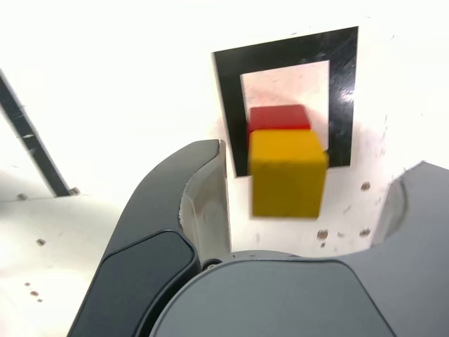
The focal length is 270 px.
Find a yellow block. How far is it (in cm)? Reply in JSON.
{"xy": [287, 158], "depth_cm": 14.6}
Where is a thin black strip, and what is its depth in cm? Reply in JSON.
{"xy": [15, 114], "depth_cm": 23.5}
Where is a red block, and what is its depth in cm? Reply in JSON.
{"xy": [283, 117], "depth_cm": 18.7}
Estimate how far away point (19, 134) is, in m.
0.246
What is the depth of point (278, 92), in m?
0.204
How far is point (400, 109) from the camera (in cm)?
20.1
